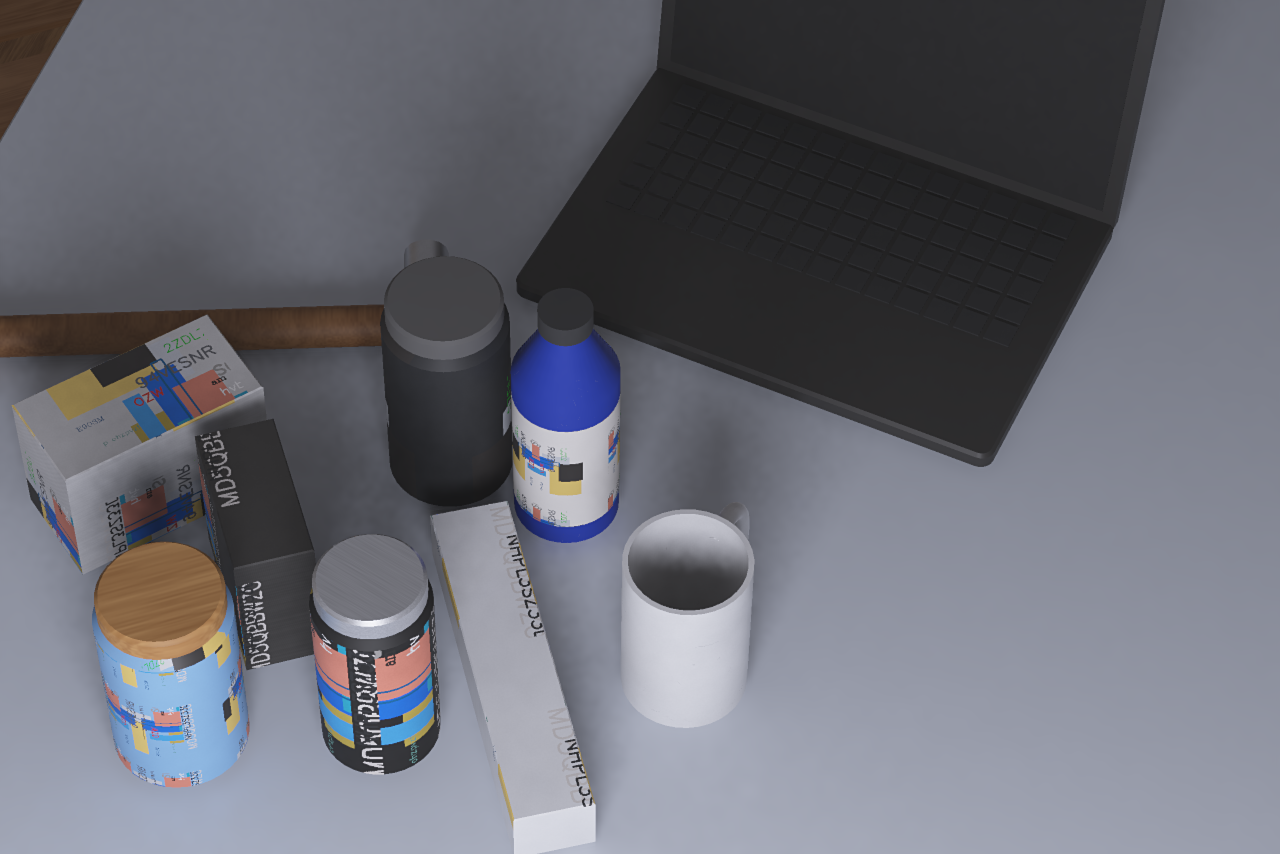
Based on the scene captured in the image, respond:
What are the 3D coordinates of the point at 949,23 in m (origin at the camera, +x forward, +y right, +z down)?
(2.057, 0.184, -0.239)

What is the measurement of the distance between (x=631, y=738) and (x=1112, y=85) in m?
0.49

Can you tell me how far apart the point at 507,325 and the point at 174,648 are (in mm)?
273

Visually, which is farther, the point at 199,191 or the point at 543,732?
the point at 199,191

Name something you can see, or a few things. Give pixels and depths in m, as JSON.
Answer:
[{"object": "box", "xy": [259, 540], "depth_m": 1.839}, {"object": "bottle", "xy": [566, 423], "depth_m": 1.875}]

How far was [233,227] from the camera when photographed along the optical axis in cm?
210.7

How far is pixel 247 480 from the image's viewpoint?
73.41 inches

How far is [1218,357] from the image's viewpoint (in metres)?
2.05

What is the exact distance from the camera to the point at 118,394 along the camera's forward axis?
1.91 meters

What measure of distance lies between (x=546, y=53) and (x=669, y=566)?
460 millimetres

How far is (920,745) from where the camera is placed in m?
1.88

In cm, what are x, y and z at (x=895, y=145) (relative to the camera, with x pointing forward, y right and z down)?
(213.6, 15.7, -17.3)

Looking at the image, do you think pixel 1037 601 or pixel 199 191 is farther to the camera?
pixel 199 191

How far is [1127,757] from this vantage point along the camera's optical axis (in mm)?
1871

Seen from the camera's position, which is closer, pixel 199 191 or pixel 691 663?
pixel 691 663

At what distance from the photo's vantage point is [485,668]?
1857 mm

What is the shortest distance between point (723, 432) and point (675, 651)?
220 millimetres

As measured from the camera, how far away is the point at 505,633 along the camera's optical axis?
1872 millimetres
